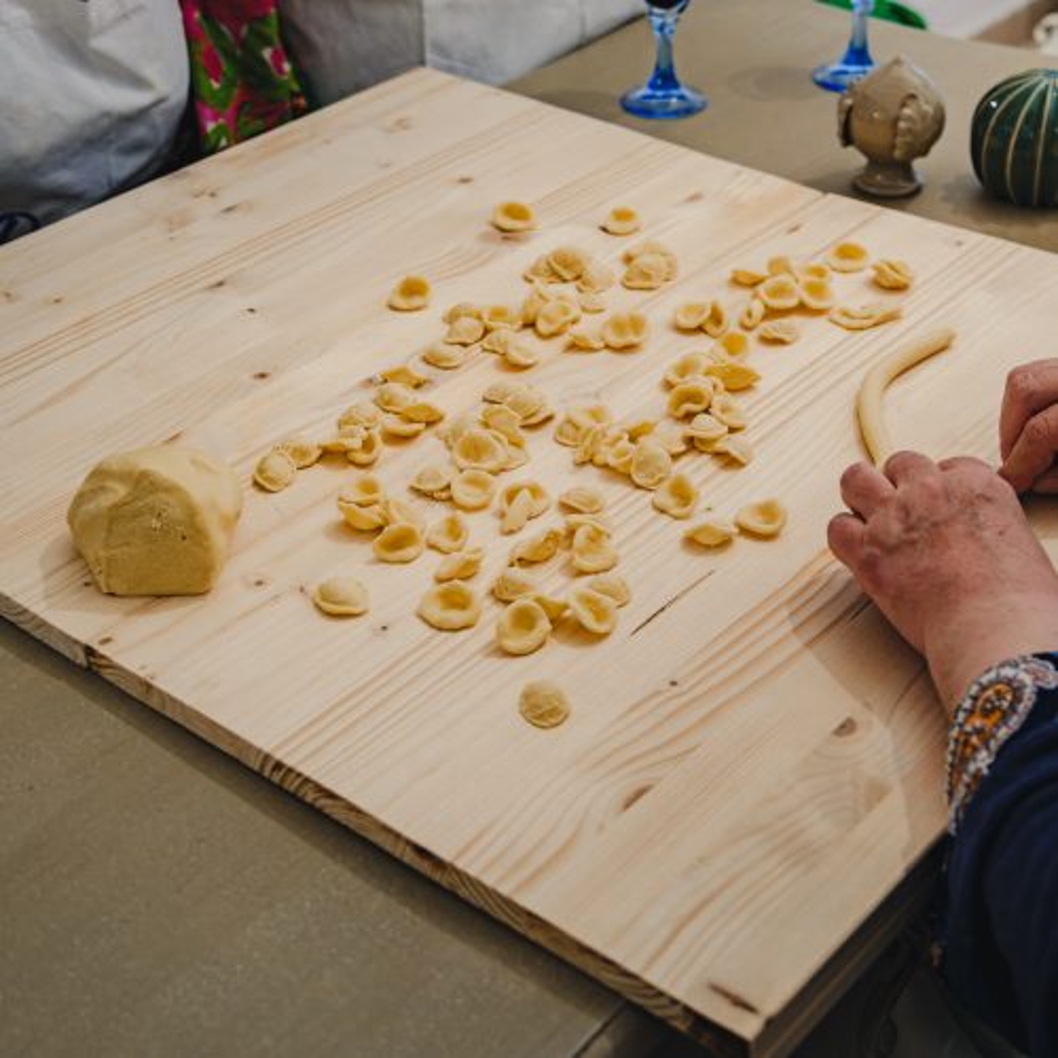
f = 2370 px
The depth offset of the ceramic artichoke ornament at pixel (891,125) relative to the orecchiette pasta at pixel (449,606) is 38 cm.
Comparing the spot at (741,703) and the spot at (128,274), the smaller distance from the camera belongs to the spot at (741,703).
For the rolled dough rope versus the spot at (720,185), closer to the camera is the rolled dough rope.
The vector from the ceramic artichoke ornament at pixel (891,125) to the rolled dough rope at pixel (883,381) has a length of 32 cm.
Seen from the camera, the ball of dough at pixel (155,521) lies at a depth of 122 cm.
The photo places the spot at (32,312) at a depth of 146 cm.
